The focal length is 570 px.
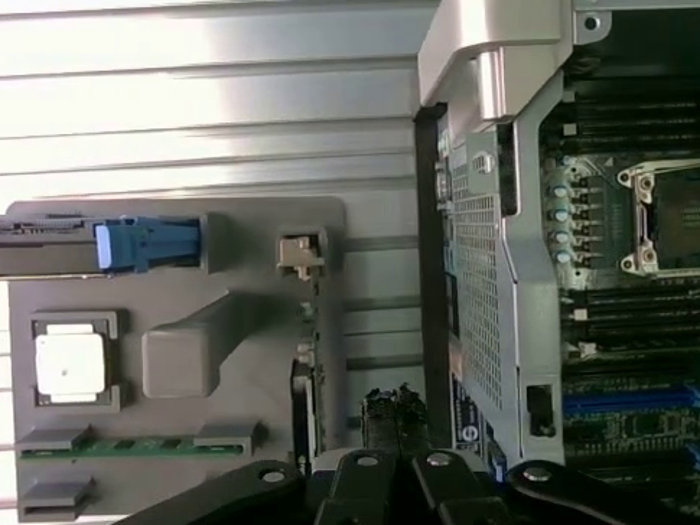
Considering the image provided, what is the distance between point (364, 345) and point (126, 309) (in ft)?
0.516

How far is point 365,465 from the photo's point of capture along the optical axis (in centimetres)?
10.8

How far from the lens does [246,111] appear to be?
0.372 m

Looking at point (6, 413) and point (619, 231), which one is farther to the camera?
point (6, 413)

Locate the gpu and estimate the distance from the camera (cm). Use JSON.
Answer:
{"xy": [300, 406], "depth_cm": 30.2}

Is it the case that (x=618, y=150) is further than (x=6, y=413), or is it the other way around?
(x=6, y=413)

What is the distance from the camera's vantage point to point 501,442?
0.798 ft

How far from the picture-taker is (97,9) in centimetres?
36.8

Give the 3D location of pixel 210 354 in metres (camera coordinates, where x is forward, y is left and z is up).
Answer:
(0.238, 0.058, -0.038)

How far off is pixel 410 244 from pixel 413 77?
0.361ft

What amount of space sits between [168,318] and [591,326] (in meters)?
0.273

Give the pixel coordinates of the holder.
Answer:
(247,326)

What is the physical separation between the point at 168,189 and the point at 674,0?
0.301 metres

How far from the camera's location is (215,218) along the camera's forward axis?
34.8 centimetres

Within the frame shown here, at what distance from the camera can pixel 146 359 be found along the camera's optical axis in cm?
23.6

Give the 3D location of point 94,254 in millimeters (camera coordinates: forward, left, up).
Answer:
(222, 99, 3)

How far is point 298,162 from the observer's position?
37.4 centimetres

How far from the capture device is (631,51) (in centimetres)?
27.7
